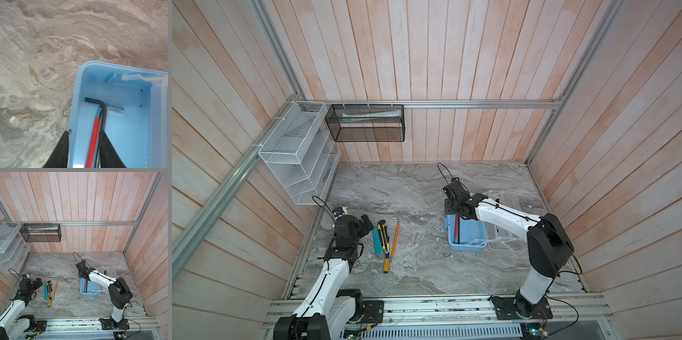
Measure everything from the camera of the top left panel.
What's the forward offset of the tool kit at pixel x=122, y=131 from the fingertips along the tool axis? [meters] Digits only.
0.061
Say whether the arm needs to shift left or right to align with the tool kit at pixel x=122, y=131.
right
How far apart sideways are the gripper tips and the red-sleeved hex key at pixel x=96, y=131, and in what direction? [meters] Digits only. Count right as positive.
+0.027
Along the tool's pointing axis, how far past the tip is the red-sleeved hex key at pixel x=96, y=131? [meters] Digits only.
0.055
